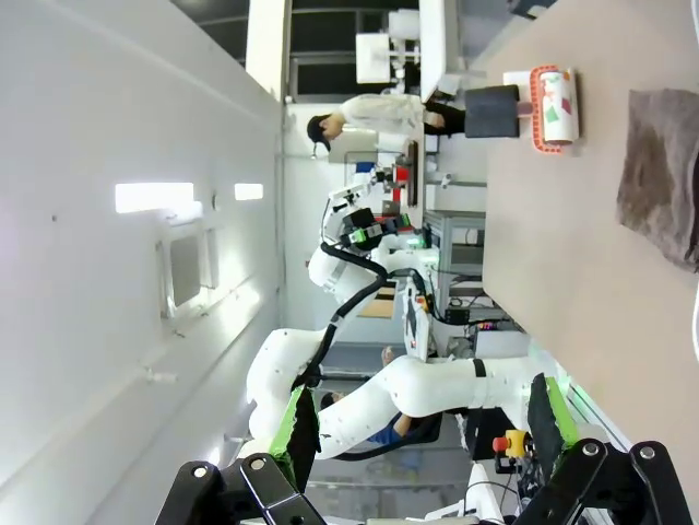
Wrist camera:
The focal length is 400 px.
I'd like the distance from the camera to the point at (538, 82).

Roughly 18.8 in from the viewpoint.

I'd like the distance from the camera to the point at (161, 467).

Roughly 96.1 in from the viewpoint.

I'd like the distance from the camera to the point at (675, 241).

Roughly 11.1 in from the viewpoint.

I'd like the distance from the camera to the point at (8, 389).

Roughly 47.0 in from the viewpoint.

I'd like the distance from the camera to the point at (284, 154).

Roughly 233.0 in from the viewpoint.

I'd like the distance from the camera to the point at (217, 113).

Roughly 137.9 in from the viewpoint.

